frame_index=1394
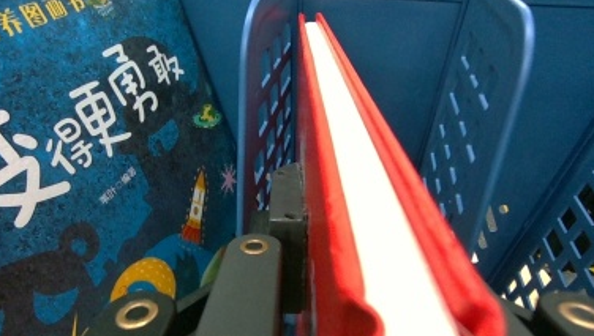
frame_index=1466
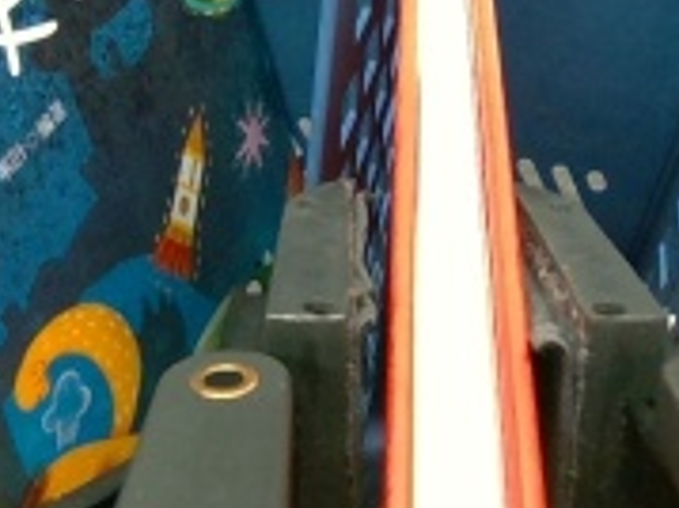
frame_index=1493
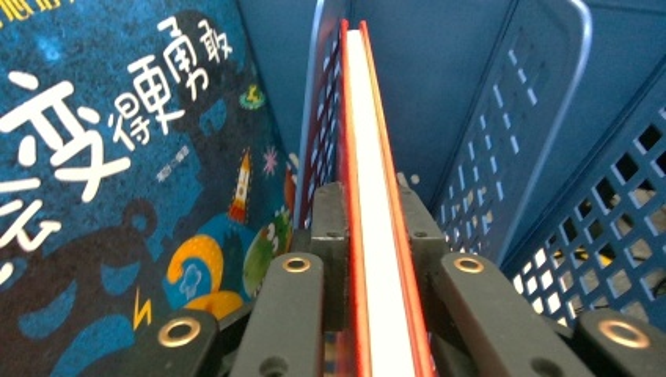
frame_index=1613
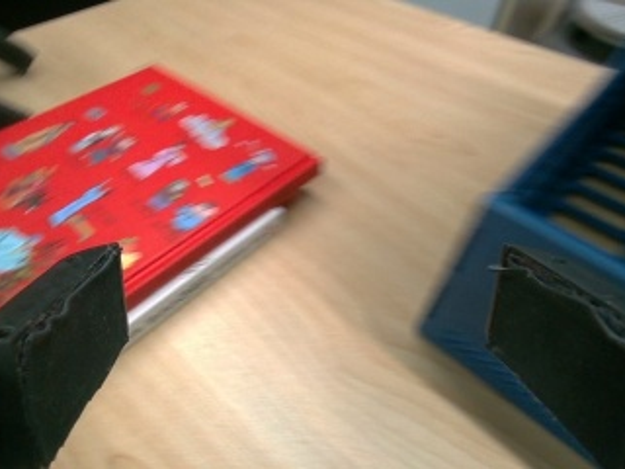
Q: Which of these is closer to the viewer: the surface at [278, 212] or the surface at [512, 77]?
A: surface at [278, 212]
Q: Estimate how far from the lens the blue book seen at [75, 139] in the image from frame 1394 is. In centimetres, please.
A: 12.6
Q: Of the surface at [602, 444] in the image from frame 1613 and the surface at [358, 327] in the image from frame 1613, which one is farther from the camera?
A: surface at [358, 327] in the image from frame 1613
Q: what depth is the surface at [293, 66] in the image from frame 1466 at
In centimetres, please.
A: 24.8
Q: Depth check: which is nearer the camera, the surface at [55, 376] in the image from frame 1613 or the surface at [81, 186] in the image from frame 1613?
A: surface at [55, 376] in the image from frame 1613
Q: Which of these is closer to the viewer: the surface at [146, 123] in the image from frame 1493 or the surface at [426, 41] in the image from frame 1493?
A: surface at [146, 123] in the image from frame 1493
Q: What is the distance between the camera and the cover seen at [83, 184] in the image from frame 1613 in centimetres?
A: 22.4
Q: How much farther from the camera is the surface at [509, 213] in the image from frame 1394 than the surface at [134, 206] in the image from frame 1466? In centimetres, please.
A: 4.3
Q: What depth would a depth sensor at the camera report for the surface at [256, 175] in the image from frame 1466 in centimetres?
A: 24.4
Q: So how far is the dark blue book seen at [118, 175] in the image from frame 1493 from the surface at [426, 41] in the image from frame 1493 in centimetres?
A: 16.0
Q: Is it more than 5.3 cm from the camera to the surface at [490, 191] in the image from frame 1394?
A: Yes
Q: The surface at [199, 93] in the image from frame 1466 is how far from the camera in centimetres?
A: 21.1
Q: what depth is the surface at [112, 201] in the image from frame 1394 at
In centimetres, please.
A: 14.2
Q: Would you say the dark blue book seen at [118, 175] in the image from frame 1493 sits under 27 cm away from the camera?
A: Yes
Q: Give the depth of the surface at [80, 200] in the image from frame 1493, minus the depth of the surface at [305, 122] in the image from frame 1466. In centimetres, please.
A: -15.4
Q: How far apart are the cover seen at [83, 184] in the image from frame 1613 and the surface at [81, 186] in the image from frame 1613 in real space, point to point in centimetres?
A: 0.2
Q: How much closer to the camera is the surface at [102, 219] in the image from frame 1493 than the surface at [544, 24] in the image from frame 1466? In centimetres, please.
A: 10.0
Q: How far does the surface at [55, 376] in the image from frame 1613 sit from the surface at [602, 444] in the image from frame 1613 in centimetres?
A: 8.6
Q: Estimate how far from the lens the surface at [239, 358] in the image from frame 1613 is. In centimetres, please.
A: 19.4
